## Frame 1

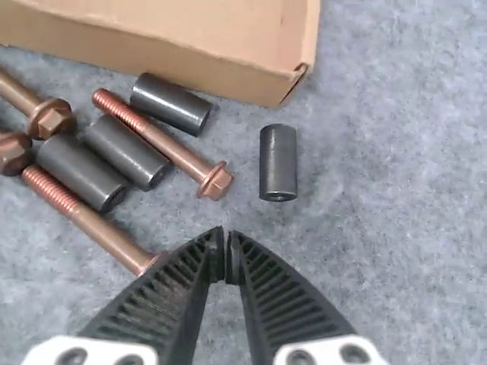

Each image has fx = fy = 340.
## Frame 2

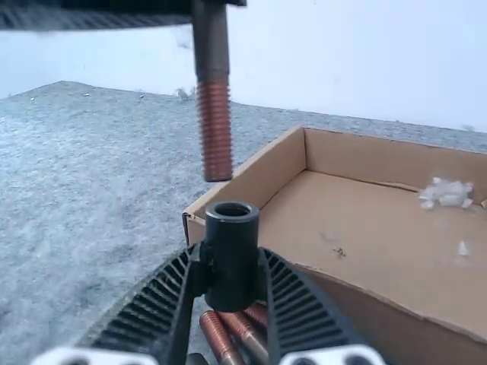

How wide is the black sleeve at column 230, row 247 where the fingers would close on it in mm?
19 millimetres.
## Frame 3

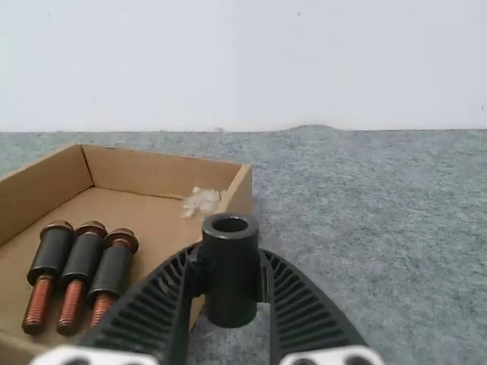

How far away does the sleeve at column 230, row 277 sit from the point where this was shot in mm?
110 millimetres.
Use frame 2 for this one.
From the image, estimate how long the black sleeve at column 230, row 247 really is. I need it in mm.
38 millimetres.
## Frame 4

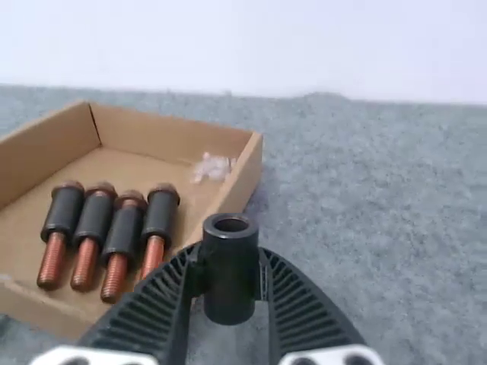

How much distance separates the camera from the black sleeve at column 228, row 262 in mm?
106 millimetres.
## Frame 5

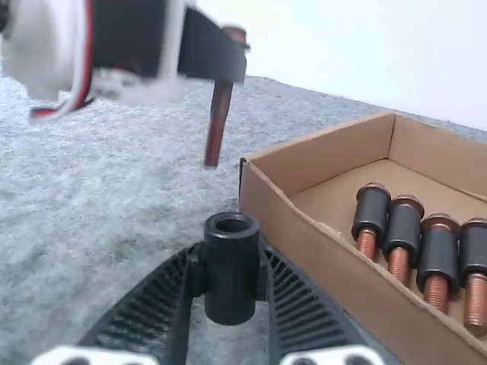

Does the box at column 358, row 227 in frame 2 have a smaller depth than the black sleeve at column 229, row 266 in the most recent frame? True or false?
False.
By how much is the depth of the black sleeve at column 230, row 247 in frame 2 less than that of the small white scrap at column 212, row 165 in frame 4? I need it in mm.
142 millimetres.
